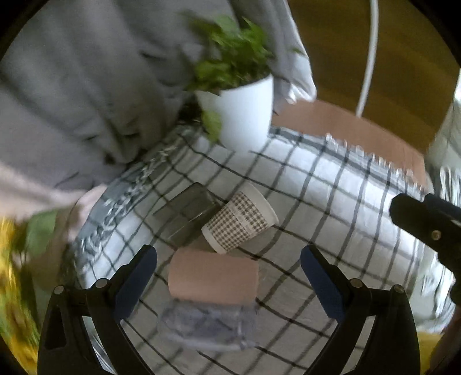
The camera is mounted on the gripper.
Query: I want the one farther from the camera, the green plant @ (242, 112) or the checked paper cup @ (240, 223).
Result: The green plant.
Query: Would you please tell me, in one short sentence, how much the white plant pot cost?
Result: I can't tell the pot's price from a photo.
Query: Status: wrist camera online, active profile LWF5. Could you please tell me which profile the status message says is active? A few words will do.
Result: Profile LWF5
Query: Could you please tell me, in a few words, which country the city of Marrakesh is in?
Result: It's in Morocco
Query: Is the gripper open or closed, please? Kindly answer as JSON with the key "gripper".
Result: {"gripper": "open"}
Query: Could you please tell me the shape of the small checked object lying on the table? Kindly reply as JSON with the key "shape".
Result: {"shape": "cylindrical"}
